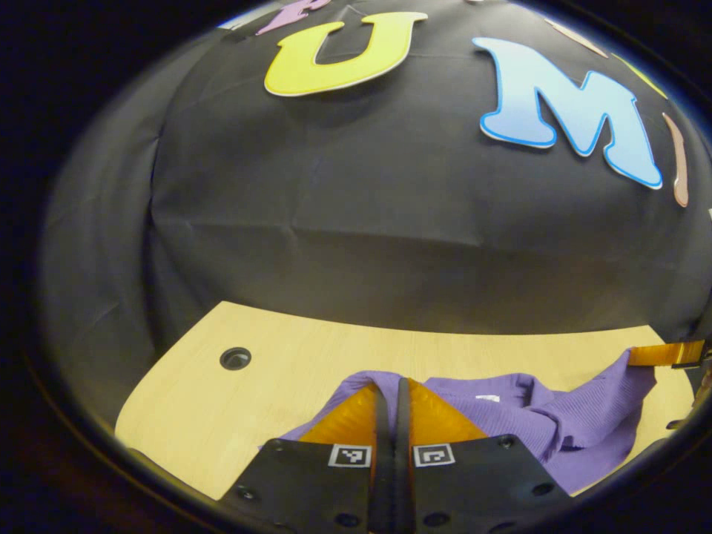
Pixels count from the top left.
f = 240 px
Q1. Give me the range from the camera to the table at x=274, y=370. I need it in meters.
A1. 0.321 m.

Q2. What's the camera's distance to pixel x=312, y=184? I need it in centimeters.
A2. 38.7 cm.

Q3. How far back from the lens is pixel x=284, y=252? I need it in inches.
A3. 17.8 in.

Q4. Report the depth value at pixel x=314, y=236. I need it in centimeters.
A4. 41.8 cm.

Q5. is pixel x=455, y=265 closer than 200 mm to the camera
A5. No.

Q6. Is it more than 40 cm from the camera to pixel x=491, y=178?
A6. No.

